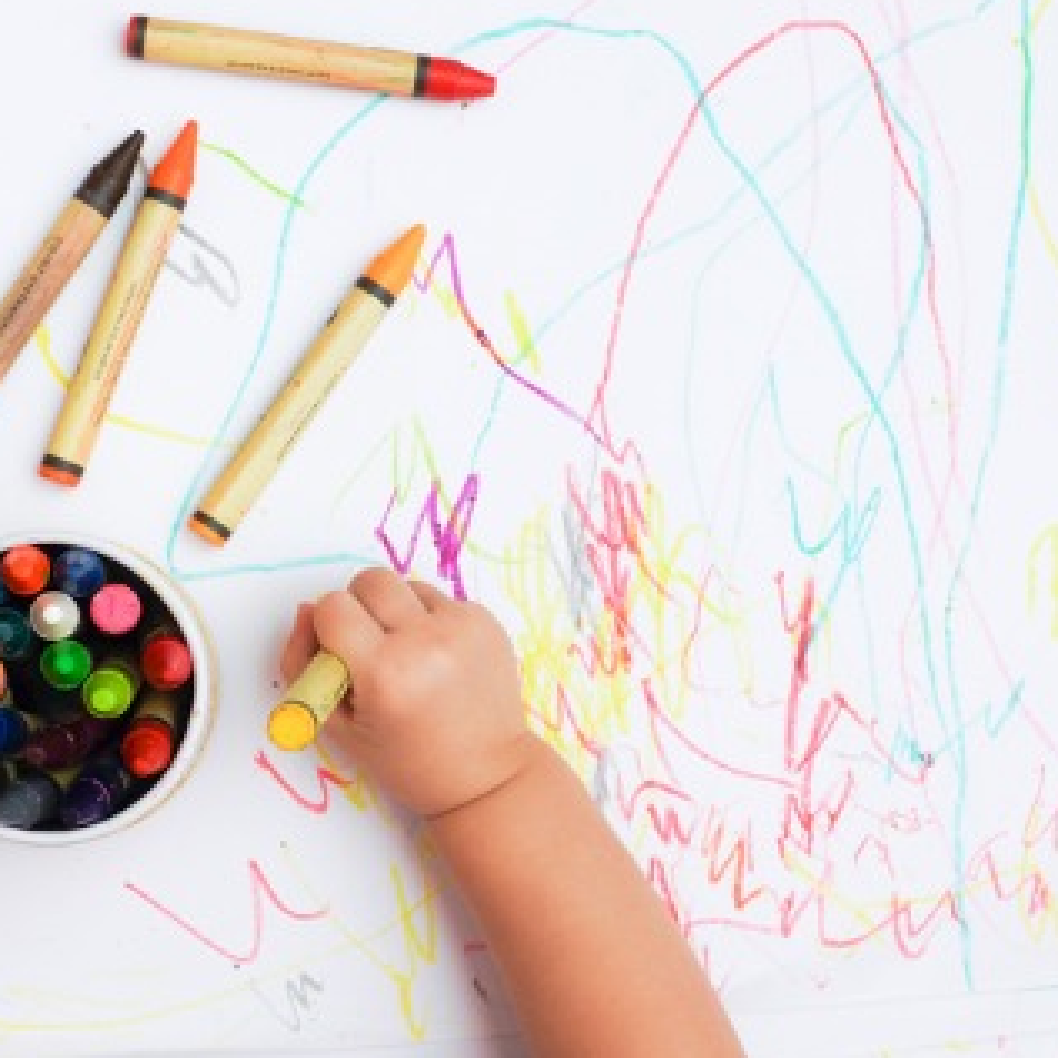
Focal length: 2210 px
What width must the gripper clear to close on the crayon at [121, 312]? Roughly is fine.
Approximately 0.01 meters
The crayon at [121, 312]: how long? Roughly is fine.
Approximately 0.09 meters
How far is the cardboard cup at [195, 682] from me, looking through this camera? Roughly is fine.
Approximately 0.49 meters
